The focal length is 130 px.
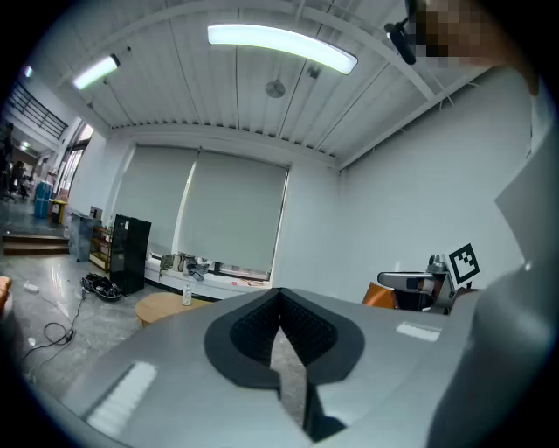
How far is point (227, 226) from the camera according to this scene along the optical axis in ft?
6.944

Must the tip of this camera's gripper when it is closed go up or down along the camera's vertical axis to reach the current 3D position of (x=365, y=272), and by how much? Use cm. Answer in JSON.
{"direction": "down", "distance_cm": 64.7}

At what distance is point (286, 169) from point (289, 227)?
3.728ft

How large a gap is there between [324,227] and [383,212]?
38.99 inches

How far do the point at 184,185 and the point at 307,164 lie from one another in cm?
230.7

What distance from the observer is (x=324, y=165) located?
2.374 meters

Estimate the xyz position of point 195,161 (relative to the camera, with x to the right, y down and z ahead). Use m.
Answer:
(-1.587, -1.158, 2.116)

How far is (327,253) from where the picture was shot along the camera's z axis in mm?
2186

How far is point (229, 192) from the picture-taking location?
85.72 inches

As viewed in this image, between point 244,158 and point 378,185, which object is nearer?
point 378,185

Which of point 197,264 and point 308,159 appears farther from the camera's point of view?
point 308,159

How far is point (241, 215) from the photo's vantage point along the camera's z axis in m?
2.175

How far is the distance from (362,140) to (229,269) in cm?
317.2

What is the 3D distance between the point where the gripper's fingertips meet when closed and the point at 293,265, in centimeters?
205.4

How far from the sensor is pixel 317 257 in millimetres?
2142

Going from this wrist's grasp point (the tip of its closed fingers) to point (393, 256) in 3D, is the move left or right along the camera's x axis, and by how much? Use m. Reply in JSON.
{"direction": "right", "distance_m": 1.349}

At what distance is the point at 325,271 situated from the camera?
214.2 cm

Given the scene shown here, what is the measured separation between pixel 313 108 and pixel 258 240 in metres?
2.158

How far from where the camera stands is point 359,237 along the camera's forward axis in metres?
1.824

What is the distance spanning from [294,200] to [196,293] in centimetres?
218.2

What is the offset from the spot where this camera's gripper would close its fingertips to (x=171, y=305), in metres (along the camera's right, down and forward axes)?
(-0.892, 0.635, 0.684)

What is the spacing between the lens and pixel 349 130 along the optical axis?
64.65 inches

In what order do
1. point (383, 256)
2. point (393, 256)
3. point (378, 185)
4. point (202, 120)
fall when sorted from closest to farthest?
point (393, 256) < point (383, 256) < point (378, 185) < point (202, 120)

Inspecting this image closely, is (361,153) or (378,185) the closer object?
(378,185)

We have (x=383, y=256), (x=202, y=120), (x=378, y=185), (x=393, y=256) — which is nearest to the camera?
(x=393, y=256)

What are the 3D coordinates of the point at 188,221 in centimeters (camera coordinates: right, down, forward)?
(-155.8, -1.1, 199.9)

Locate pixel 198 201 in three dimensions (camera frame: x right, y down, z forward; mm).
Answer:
(-1394, -361, 2066)
